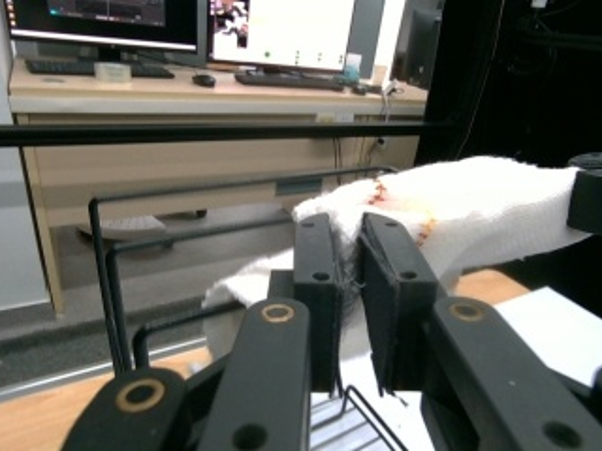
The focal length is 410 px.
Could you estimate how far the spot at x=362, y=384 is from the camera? ~45.2cm.
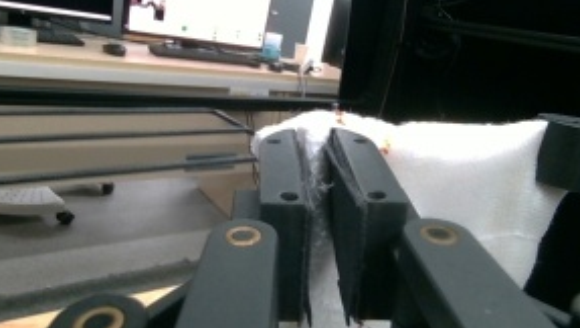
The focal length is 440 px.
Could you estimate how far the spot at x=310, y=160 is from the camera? ~9.9cm.
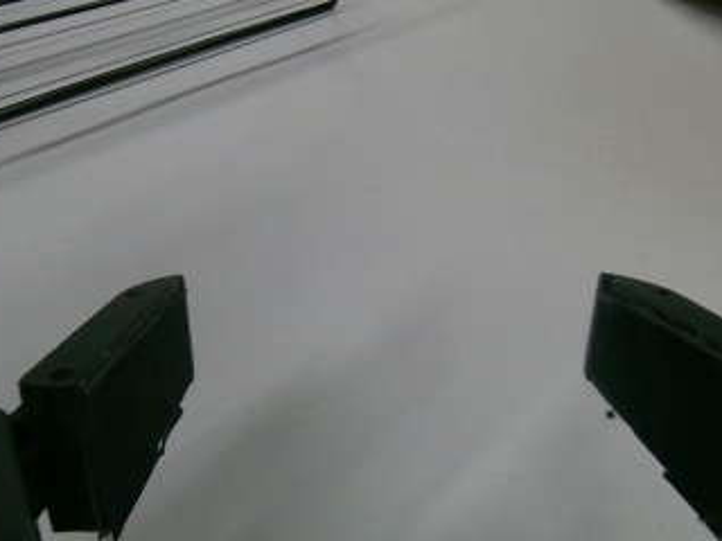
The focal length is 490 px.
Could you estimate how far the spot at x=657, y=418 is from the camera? ~8.0cm.
